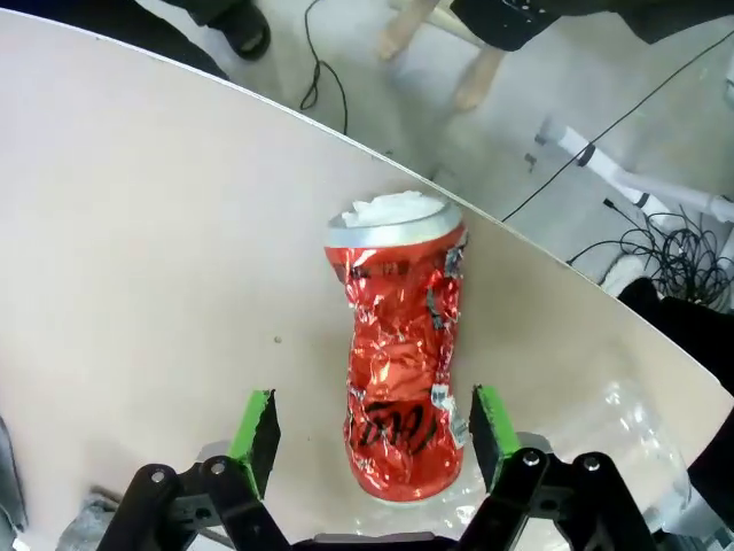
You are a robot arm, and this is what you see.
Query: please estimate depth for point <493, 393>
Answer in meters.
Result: Roughly 0.130 m.
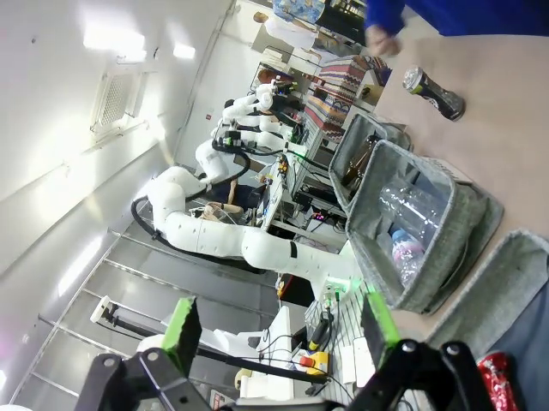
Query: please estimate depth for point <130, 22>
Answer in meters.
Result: Roughly 2.270 m.
